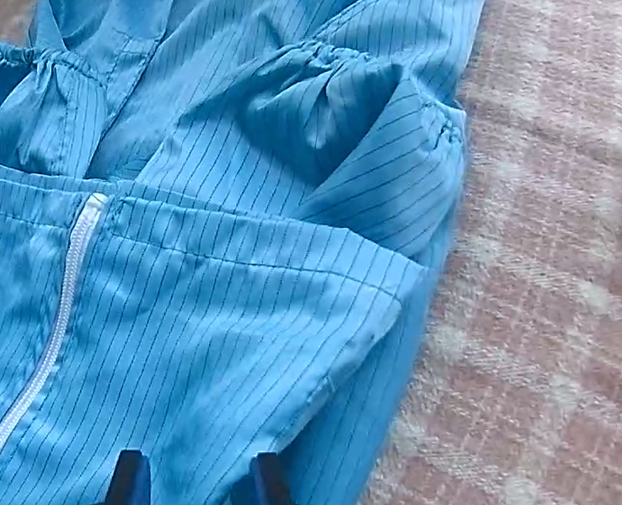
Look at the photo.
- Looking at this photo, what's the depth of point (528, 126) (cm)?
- 20.9 cm
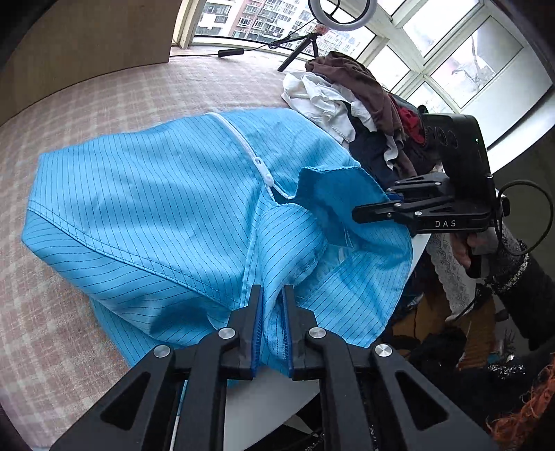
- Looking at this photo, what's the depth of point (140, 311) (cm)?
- 11.2 cm
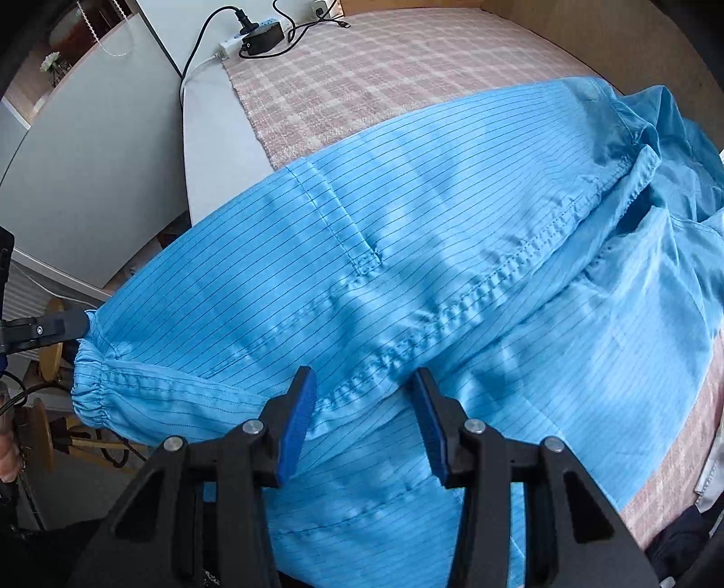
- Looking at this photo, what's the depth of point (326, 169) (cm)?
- 13.7 cm
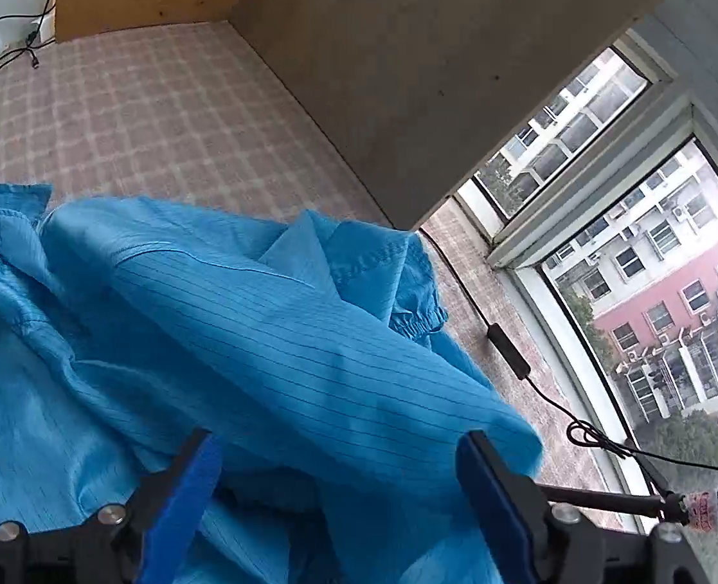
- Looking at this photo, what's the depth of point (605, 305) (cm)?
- 40.4 cm
